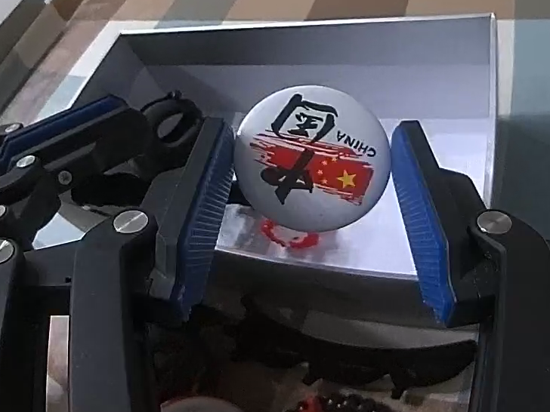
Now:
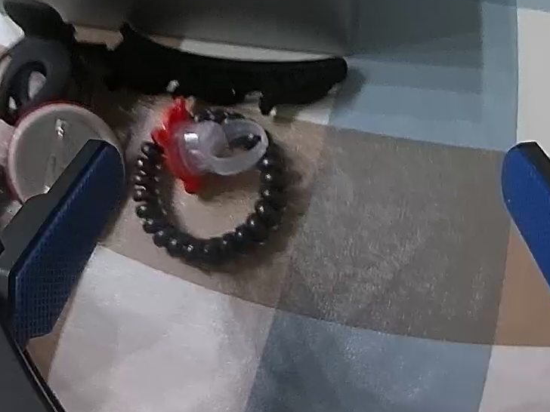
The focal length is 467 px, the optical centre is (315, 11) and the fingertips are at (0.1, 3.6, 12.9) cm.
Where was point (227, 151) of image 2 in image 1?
out of view
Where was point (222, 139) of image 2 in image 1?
out of view
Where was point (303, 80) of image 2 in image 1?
[433, 366]
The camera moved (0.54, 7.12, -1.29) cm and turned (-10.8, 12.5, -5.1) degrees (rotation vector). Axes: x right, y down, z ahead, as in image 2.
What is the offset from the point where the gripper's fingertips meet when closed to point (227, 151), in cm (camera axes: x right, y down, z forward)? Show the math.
In image 1: out of view, so can't triangulate
Estimated depth ≈ 13.5 cm
Right of the camera ≈ -2.6 cm
Down from the camera ≈ 4.2 cm
Offset = (right, down, depth) - fingertips = (-2.6, 4.2, 13.5) - (0.1, 3.6, 12.9) = (-2.7, 0.6, 0.6) cm
Between the fingers? maybe
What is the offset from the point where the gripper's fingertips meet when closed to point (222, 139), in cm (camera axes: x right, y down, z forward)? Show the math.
In image 1: out of view, so can't triangulate
Estimated depth ≈ 13.4 cm
Right of the camera ≈ -2.8 cm
Down from the camera ≈ 3.8 cm
Offset = (right, down, depth) - fingertips = (-2.8, 3.8, 13.4) - (0.1, 3.6, 12.9) = (-2.9, 0.2, 0.5) cm
Between the fingers? maybe
